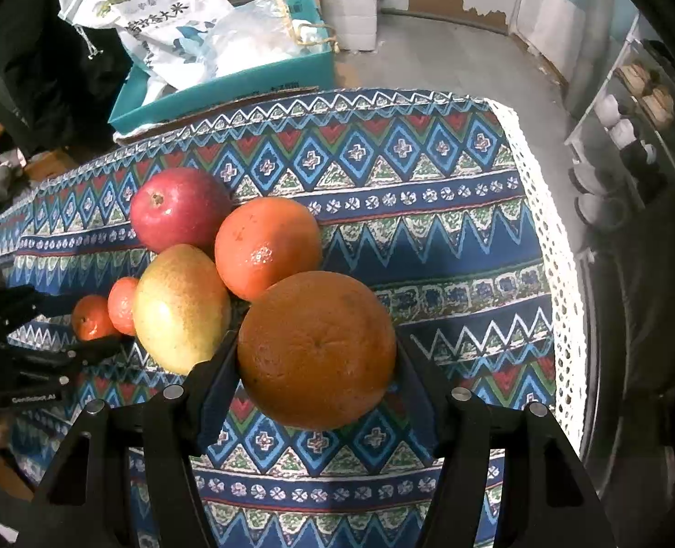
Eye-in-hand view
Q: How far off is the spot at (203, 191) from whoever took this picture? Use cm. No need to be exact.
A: Depth: 16 cm.
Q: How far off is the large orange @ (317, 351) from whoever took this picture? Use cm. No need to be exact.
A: 9 cm or so.
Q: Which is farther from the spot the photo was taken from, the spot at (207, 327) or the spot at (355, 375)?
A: The spot at (207, 327) is further.
